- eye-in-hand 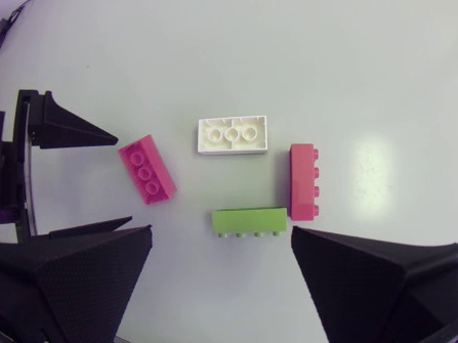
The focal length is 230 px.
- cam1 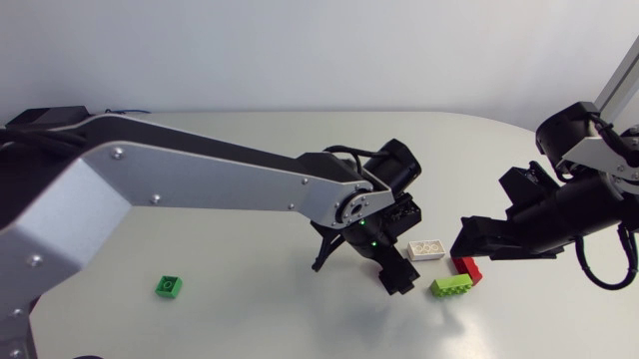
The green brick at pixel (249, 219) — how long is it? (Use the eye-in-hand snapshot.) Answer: roughly 63 millimetres
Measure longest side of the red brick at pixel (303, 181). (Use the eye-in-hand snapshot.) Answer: roughly 63 millimetres
